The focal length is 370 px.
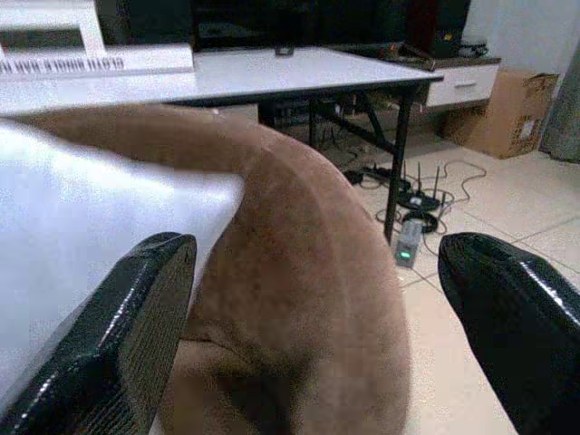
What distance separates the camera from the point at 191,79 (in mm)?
912

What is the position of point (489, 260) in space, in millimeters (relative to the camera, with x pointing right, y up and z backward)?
(44, -10, -81)

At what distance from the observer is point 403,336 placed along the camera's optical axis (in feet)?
1.32

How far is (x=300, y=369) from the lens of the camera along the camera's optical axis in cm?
47.6

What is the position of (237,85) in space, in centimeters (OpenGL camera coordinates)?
(-11.7, 29.8, -85.9)

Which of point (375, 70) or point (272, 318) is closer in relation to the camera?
point (272, 318)

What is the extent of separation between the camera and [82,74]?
0.95 m

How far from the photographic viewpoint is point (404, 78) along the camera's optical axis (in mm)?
937

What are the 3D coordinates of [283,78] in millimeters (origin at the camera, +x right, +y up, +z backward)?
(-12, 340, -926)

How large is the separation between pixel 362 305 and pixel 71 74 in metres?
0.95

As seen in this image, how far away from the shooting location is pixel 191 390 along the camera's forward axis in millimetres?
545

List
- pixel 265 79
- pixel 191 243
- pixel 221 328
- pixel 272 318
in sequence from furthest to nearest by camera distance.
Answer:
pixel 265 79 → pixel 221 328 → pixel 272 318 → pixel 191 243

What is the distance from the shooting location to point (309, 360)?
0.45 metres

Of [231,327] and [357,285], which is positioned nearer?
[357,285]

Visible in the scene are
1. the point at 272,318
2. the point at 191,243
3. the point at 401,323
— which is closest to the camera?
the point at 191,243

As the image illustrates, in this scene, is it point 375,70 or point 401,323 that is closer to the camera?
point 401,323

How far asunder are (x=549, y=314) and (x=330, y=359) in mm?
394

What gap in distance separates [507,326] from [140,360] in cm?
7.1

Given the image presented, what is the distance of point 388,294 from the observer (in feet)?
1.36

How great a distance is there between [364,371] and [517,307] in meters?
0.37

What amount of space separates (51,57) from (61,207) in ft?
2.96

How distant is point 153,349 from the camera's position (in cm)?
7.1
